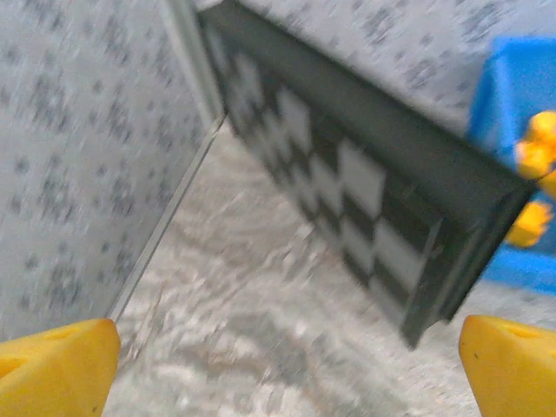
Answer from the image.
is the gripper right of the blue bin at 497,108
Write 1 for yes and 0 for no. 0
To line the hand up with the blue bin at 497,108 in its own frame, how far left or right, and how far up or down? 0.186 meters right, 0.024 meters up.
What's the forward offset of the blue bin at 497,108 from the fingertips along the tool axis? 0.240 meters.
